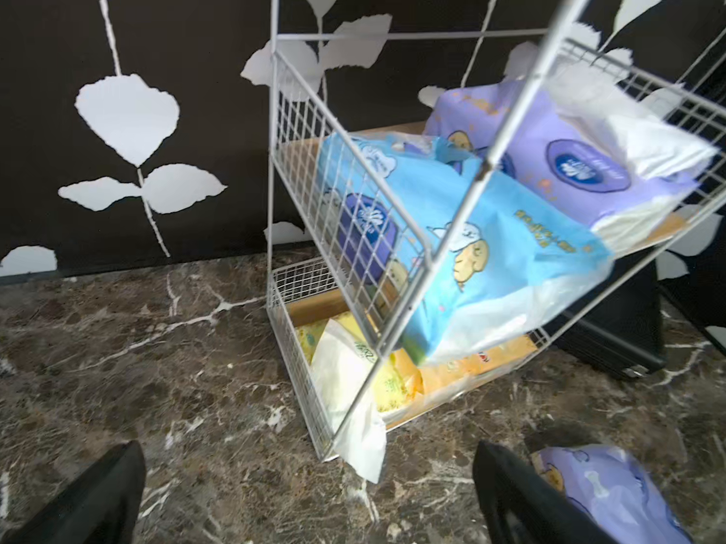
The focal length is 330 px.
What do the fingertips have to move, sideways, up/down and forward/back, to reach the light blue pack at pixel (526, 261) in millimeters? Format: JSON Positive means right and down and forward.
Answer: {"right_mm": 95, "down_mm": -26, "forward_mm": 71}
